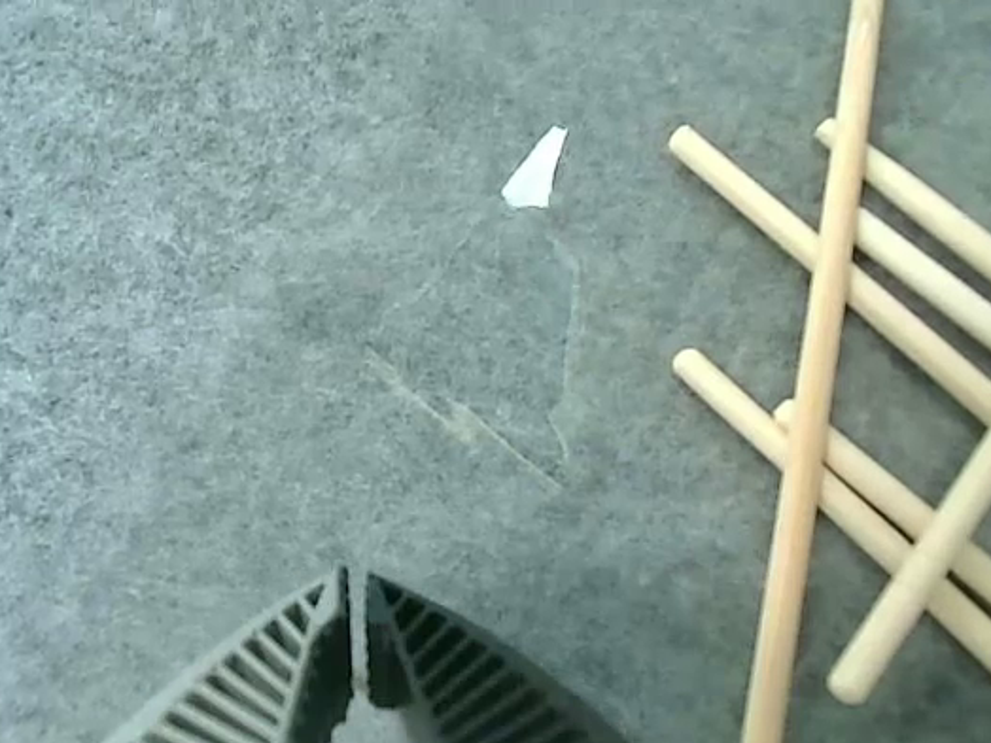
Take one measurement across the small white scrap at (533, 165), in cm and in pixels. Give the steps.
Real size ≈ 1.3 cm
Endpoints: (523, 206), (541, 136)
Size in the image = √((541 - 523)² + (206 - 136)²) = 72 px
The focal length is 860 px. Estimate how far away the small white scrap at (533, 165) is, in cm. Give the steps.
Distance from the camera = focal length × real size / size in the image = 860 × 1.3 / 72 = 15.5 cm
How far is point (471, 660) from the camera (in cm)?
10.6
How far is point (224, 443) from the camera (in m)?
0.150
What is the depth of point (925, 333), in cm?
13.5
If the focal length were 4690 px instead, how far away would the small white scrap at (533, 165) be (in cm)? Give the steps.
Distance from the camera = focal length × real size / size in the image = 4690 × 1.3 / 72 = 84.7 cm
